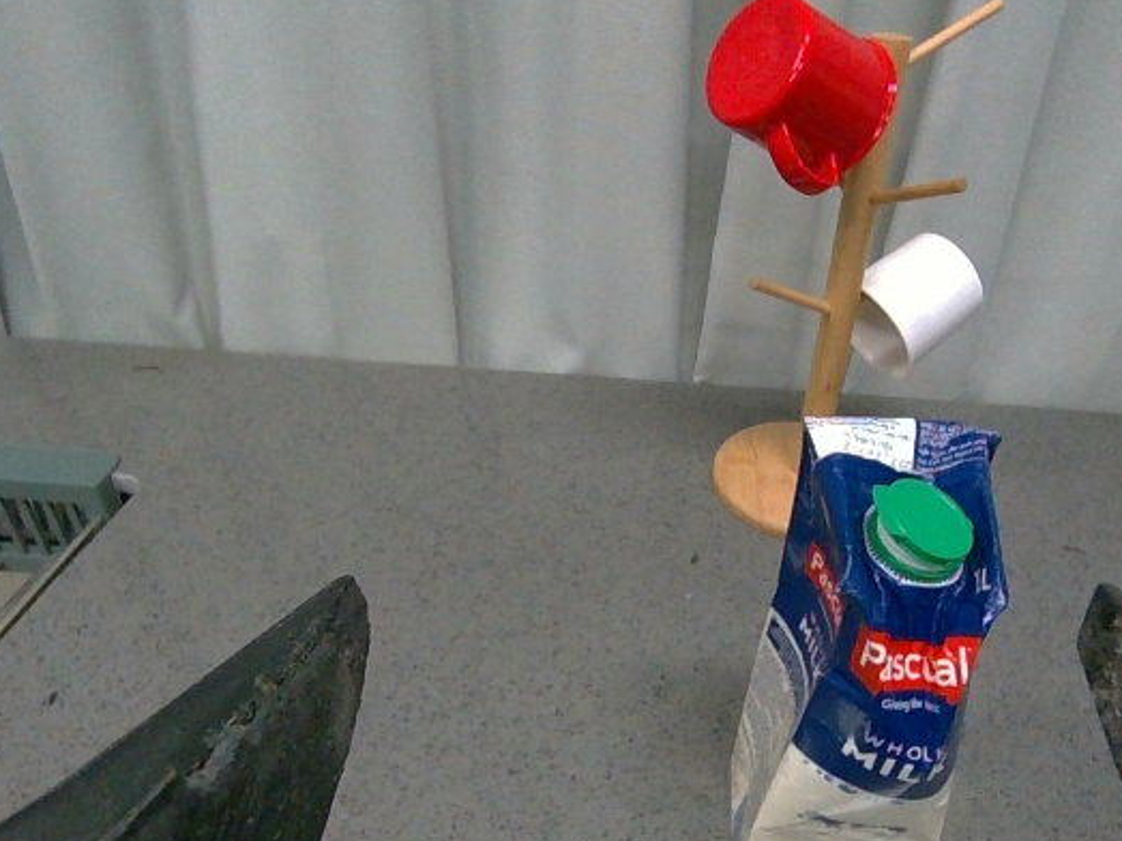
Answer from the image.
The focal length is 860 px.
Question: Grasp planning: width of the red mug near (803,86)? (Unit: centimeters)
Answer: 6.4 cm, roughly.

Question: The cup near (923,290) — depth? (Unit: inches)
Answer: Estimated at 20.2 in.

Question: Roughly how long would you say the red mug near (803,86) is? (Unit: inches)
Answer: Somewhere around 3.6 in.

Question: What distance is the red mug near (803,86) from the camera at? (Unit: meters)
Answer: Looks like 0.393 m.

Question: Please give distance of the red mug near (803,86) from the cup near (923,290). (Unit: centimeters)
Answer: 16.9 cm or so.

